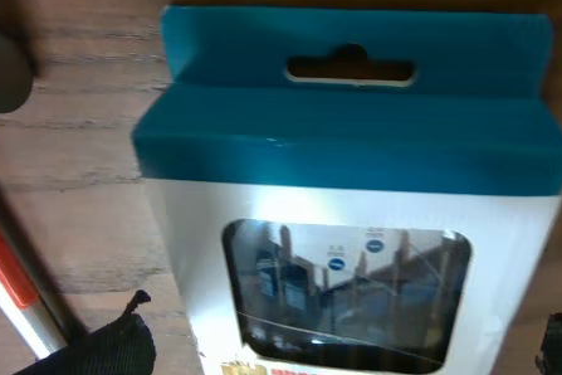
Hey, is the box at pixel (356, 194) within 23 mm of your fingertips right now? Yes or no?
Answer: no
